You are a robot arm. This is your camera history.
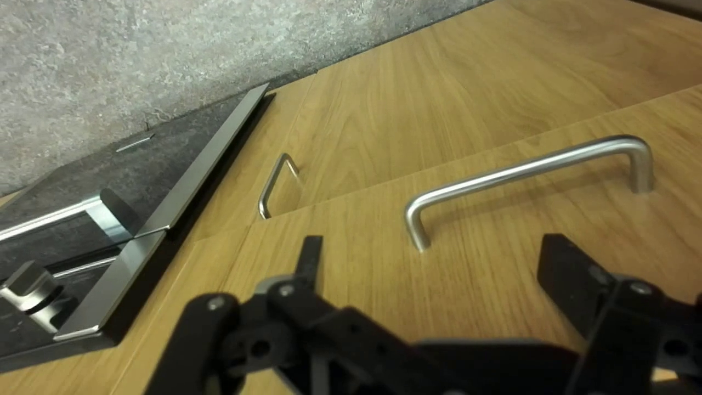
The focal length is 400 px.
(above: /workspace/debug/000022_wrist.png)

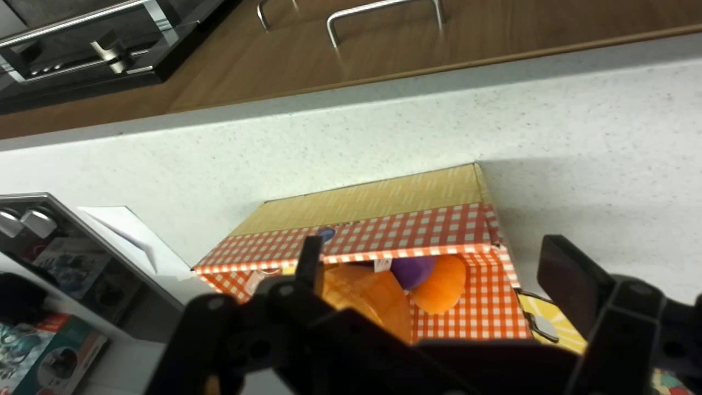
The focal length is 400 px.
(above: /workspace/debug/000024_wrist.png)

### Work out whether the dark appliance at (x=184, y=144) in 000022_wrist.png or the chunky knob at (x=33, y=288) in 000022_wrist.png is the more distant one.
The dark appliance.

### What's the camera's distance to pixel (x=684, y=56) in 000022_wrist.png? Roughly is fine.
Roughly 0.34 metres.

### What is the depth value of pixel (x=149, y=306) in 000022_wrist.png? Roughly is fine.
Roughly 0.35 metres.

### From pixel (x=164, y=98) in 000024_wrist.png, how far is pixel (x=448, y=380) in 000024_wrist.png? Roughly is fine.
Roughly 0.48 metres.

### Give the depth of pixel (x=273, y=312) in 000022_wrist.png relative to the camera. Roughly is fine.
Roughly 0.11 metres.

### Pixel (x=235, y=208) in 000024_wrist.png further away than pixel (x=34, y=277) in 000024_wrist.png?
No.

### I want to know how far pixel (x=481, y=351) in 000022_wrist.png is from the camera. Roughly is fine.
Roughly 0.09 metres.

